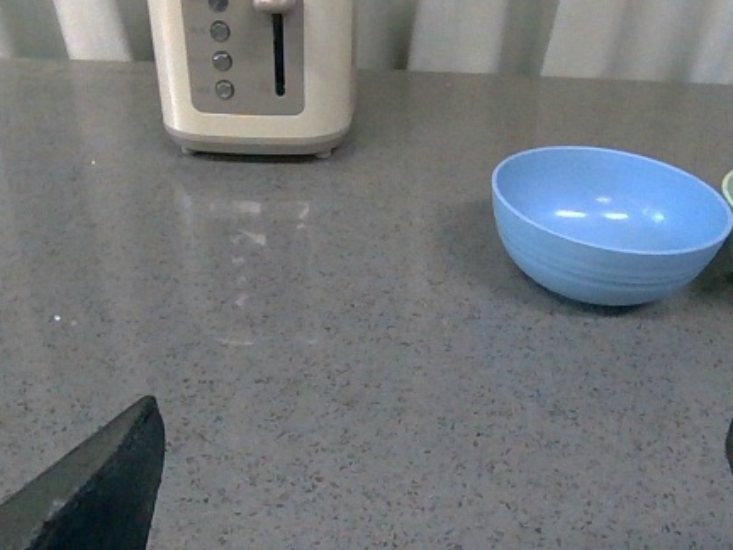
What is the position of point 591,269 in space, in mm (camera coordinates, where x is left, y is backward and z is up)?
(-114, -342, 3)

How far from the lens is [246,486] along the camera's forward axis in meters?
0.27

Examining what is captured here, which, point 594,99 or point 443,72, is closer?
point 594,99

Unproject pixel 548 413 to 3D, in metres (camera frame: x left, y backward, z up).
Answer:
(-0.084, -0.310, -0.064)

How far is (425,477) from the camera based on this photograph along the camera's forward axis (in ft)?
0.91

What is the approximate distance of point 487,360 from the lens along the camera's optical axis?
34.1cm

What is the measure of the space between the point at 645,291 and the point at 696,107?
17.95 inches

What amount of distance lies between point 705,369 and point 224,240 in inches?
11.47

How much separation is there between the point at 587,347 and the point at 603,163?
143mm

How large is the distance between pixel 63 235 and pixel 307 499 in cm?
27.2

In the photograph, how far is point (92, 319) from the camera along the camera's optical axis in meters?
0.36

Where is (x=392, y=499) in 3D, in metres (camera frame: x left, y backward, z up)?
(-0.011, -0.267, -0.089)

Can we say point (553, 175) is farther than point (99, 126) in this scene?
No

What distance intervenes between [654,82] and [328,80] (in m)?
0.47

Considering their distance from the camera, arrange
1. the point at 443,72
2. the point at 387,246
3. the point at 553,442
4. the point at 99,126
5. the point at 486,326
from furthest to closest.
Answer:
the point at 443,72
the point at 99,126
the point at 387,246
the point at 486,326
the point at 553,442

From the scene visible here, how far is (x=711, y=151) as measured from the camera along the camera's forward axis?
60.2 cm

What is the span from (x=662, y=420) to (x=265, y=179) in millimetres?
333

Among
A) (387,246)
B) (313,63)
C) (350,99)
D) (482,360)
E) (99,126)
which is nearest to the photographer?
(482,360)

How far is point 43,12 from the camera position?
757 mm

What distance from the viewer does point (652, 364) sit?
0.34m

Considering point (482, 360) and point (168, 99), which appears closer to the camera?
point (482, 360)

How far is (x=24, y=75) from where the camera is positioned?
738 millimetres

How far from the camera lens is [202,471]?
10.93 inches
